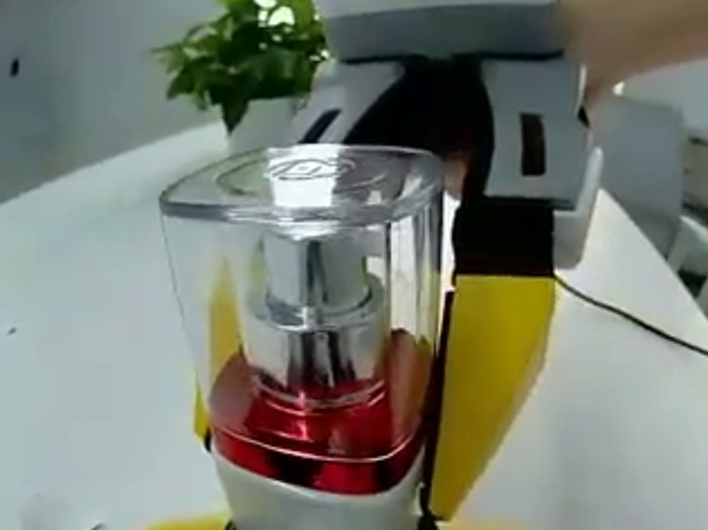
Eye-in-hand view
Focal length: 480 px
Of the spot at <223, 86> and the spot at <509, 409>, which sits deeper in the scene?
the spot at <223, 86>

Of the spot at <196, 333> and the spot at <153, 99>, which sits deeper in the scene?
the spot at <153, 99>

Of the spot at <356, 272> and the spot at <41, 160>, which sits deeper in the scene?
the spot at <41, 160>

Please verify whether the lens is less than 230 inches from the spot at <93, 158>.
yes

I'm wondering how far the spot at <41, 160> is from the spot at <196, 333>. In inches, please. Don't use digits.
one hundred twenty-two inches

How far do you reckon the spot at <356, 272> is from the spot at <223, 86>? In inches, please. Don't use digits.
thirty-one inches

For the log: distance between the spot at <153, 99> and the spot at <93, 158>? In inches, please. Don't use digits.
twenty-one inches

